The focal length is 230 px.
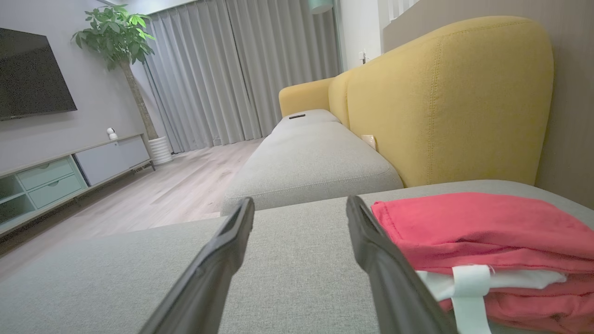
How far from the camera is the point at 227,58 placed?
3.439 meters

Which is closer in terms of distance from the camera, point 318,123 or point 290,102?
point 318,123

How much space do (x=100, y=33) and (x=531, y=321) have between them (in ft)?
12.645

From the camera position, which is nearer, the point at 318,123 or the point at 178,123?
the point at 318,123

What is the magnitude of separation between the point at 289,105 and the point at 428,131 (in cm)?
249.1

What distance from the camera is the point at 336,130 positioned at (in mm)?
1206

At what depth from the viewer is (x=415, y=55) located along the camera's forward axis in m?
0.566

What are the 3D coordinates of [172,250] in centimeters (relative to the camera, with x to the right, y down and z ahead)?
(-20.8, 10.8, 37.7)

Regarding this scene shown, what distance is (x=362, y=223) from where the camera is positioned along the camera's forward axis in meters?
0.089

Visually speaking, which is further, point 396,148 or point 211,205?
point 211,205

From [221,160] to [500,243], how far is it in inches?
111.09

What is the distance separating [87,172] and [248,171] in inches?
83.09

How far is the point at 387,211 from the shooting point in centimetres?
26.6

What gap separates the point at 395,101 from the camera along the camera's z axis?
0.680m

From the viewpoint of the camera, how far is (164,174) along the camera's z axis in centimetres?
266.4

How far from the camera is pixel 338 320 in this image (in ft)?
0.690

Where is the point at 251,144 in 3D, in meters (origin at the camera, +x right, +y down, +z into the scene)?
(-0.683, -0.604, 3.385)
